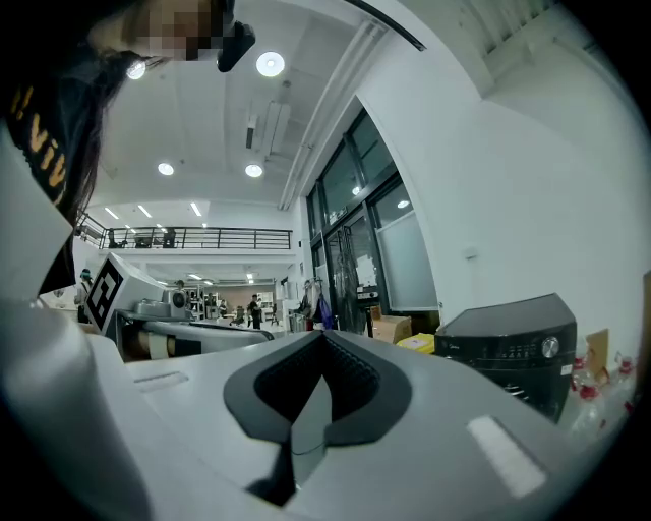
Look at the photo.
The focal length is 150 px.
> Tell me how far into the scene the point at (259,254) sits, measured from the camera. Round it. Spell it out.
Four hundred ninety-one centimetres
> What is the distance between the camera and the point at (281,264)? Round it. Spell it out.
Five hundred thirty centimetres
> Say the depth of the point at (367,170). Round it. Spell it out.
Two hundred sixty-one centimetres
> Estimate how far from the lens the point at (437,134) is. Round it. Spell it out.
One hundred three centimetres
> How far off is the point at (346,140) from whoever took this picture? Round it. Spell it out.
Two hundred ninety-six centimetres
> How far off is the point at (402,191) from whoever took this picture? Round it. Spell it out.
One hundred ninety-six centimetres
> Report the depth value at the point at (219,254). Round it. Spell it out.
Four hundred thirty-three centimetres
